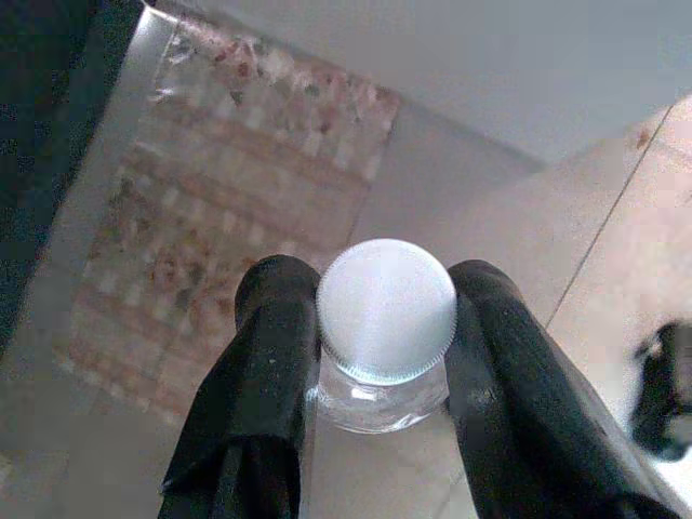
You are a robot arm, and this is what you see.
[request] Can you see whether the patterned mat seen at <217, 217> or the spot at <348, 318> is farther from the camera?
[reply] patterned mat seen at <217, 217>
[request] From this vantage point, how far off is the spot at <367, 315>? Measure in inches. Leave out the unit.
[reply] 3
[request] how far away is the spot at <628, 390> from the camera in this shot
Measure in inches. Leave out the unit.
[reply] 26
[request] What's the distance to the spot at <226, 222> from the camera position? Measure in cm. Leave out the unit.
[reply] 72
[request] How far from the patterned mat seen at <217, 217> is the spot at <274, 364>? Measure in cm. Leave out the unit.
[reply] 69
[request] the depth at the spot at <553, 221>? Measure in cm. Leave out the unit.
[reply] 67
